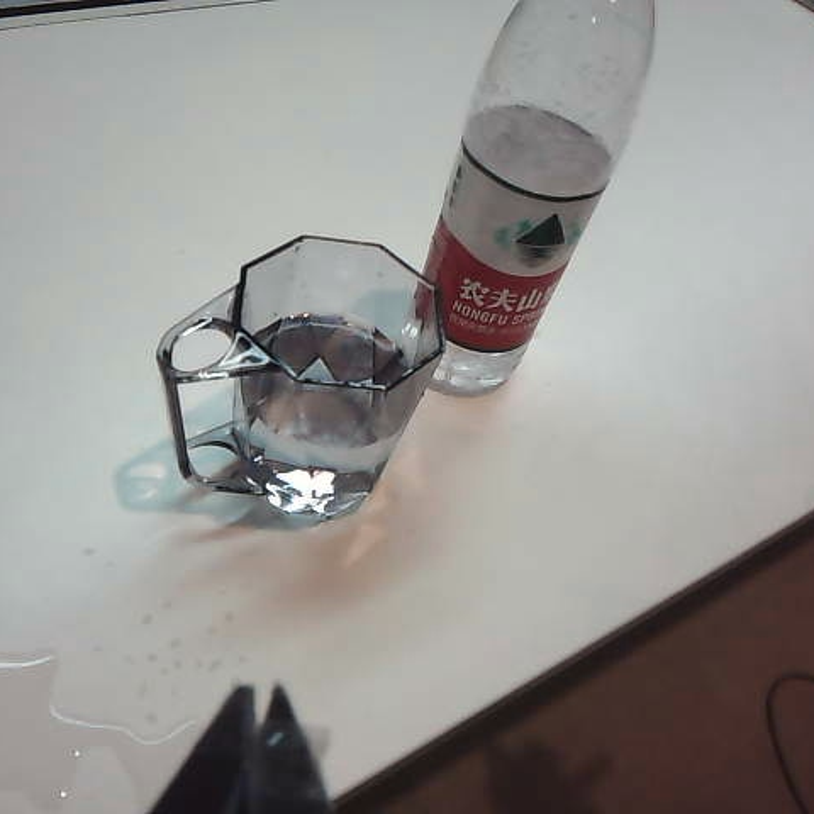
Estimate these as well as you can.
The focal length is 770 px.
> Find how much the bottle at pixel 555,97 is above or below the end effector axis, per the wrist camera. In centimetres, please. Roughly is fine. Just the number. Count up as positive.
4
> How far should the hand move laterally to line up with the bottle at pixel 555,97, in centimetres? Roughly is fine. Just the number. Positive means right.
8
